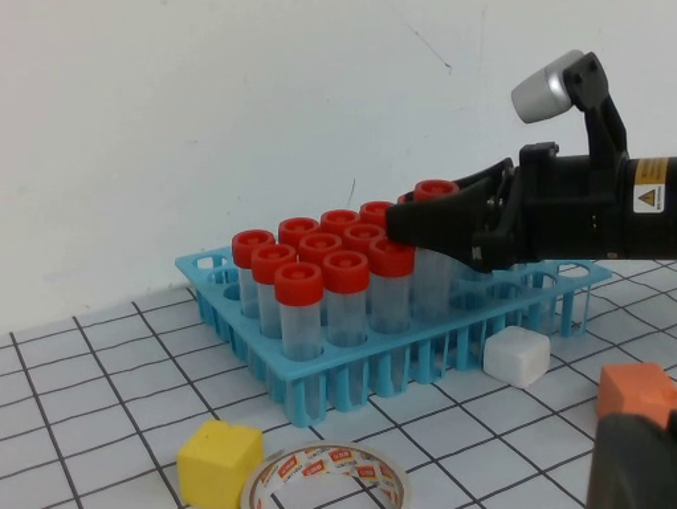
<question>Answer this for the image: the spot at <407, 261> closer to the camera than the spot at <571, 191>?</question>
<answer>nope</answer>
<question>Work out how far the spot at <364, 214> is from the camera's viewpoint. I need it in centimeters.</question>
<answer>58.8 cm</answer>
<question>Say the depth of the spot at <574, 443>. I need it in centimeters.</question>
<answer>51.2 cm</answer>
<question>More than 69 cm between the camera and the spot at <339, 306>?</question>
<answer>nope</answer>
